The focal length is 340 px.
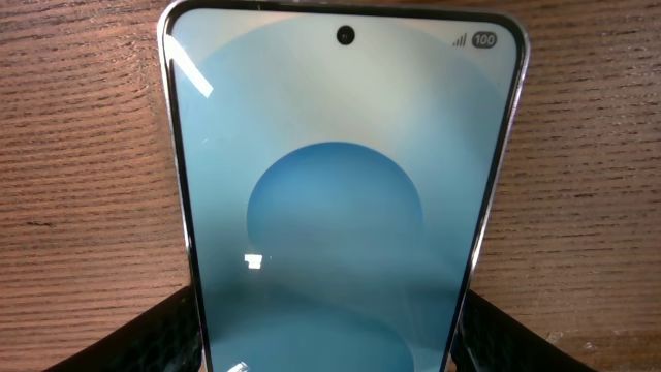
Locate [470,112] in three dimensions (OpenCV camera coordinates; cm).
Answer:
(2.9, -1.5, 6.9)

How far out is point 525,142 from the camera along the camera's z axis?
80mm

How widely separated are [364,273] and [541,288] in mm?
56

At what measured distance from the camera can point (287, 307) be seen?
0.085 meters

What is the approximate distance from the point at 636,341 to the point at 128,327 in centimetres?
14.3

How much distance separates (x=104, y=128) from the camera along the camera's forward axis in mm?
79

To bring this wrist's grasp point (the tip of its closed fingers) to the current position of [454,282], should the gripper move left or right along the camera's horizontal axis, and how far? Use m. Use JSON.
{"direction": "right", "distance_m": 0.032}

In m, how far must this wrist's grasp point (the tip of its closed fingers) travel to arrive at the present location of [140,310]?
0.056

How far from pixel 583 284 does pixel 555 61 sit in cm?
6.5

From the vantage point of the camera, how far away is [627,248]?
0.091 meters

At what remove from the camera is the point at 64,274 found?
0.309 ft

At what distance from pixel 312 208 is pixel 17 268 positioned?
3.48 inches

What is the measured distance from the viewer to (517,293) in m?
0.097

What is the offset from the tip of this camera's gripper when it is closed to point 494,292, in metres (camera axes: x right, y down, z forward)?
(0.048, -0.003, 0.001)

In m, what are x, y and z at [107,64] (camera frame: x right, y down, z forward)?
(-0.050, -0.027, 0.074)

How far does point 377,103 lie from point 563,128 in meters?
0.047

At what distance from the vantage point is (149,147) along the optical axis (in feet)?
0.264

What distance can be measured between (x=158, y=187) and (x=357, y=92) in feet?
0.182

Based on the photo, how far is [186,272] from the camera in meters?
0.094

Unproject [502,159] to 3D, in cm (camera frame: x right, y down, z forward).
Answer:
(4.2, -0.7, 8.1)

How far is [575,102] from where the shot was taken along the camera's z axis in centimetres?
7.7
